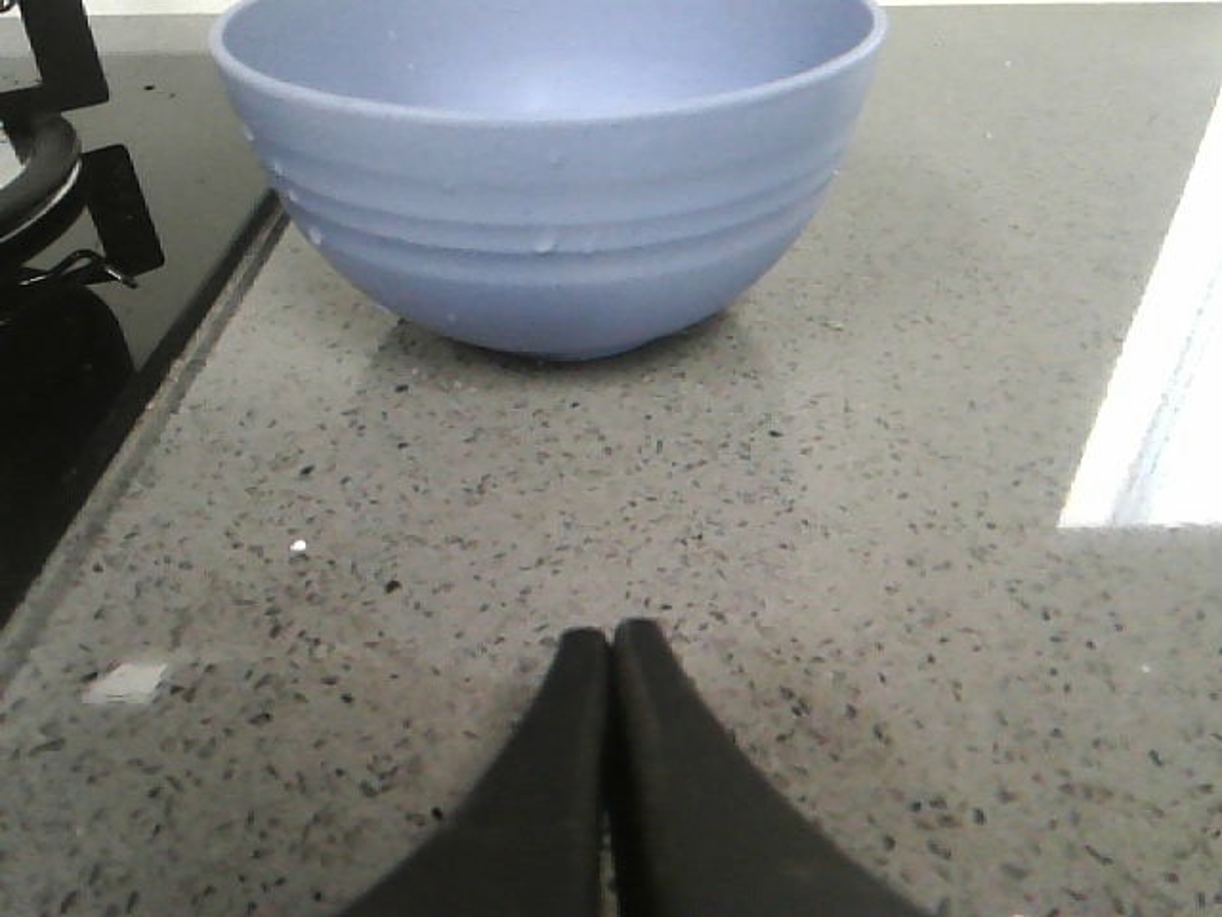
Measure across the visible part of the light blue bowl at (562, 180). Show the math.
Physical span ~ 11.6 cm
Edges: (272, 179), (829, 179)
Span in the image = 829 - 272 = 557 px
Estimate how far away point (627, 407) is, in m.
0.22
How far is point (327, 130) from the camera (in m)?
0.17
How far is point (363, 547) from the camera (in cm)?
18.3
